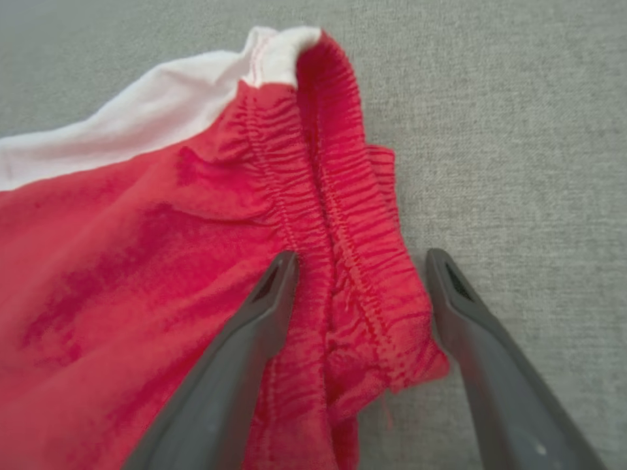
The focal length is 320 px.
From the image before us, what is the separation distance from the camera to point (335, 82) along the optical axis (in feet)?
0.34

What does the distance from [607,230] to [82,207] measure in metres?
0.19

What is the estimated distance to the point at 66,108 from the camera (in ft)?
0.66

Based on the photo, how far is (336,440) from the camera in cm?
9.1

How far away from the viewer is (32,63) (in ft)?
0.80

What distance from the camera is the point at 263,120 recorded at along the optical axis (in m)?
0.10

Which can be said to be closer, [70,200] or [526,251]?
[526,251]

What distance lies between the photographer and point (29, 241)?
145 mm

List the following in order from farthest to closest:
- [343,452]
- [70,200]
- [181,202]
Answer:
[70,200] > [181,202] > [343,452]

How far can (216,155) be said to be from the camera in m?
0.11

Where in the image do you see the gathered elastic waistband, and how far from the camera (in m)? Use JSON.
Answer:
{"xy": [349, 196], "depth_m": 0.103}

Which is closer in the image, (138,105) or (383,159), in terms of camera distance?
(383,159)

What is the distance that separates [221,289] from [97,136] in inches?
3.38

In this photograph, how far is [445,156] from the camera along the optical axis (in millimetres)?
109

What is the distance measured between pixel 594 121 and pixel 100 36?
11.29 inches

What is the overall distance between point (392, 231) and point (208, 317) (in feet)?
0.22

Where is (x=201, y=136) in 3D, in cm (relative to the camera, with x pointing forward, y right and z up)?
(11.9, -3.9, 3.5)

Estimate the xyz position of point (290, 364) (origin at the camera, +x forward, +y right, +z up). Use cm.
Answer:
(9.5, -0.7, -3.8)
